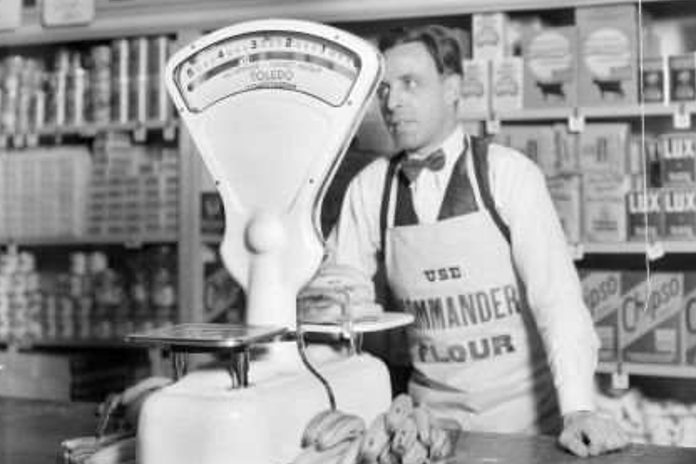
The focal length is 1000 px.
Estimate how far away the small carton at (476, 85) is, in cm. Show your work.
Edge pixels: (475, 59), (474, 120)
Real size ≈ 20.5 cm
Size in the image = √((475 - 474)² + (120 - 59)²) = 61 px
Depth = focal length × real size / size in the image = 1000 × 20.5 / 61 = 336.1 cm
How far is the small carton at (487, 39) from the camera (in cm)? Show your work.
Edge pixels: (489, 13), (489, 60)
Real size ≈ 16.1 cm
Size in the image = 60 - 13 = 47 px
Depth = focal length × real size / size in the image = 1000 × 16.1 / 47 = 342.6 cm
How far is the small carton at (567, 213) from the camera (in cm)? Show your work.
Edge pixels: (563, 175), (571, 246)
Real size ≈ 23.6 cm
Size in the image = √((571 - 563)² + (246 - 175)²) = 71 px
Depth = focal length × real size / size in the image = 1000 × 23.6 / 71 = 332.4 cm
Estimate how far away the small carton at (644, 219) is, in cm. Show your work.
Edge pixels: (648, 189), (651, 244)
Real size ≈ 17.8 cm
Size in the image = √((651 - 648)² + (244 - 189)²) = 55 px
Depth = focal length × real size / size in the image = 1000 × 17.8 / 55 = 323.6 cm
